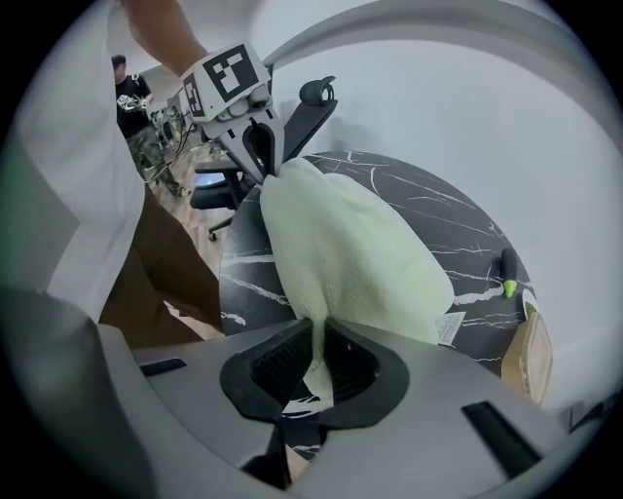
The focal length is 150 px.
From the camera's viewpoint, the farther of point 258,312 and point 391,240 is point 391,240.
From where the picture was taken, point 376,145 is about 707 millimeters away.
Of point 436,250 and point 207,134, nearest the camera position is point 207,134.
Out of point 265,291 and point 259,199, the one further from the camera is point 259,199.
